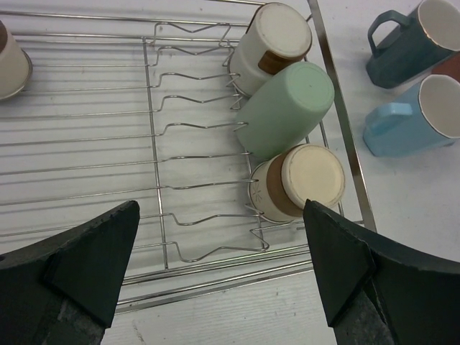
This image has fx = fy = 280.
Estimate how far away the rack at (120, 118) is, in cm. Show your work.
Real size: about 36.4 cm
Opposite edges: (156, 19), (156, 305)
Size in the image = 305 - 19 = 286 px
Depth = focal length * real size / size in the image = 280 * 36.4 / 286 = 35.6 cm
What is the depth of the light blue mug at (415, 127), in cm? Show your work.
Real size: about 7.6 cm
Opposite edges: (406, 91), (421, 150)
Size in the image = sqrt((421 - 406)^2 + (150 - 91)^2) = 61 px
Depth = focal length * real size / size in the image = 280 * 7.6 / 61 = 34.9 cm
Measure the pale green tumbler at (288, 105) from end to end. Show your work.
Real size: about 11.9 cm
Opposite edges: (245, 149), (323, 71)
Size in the image = sqrt((323 - 245)^2 + (149 - 71)^2) = 110 px
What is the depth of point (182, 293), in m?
0.306
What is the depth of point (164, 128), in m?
0.348
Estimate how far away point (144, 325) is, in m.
0.289
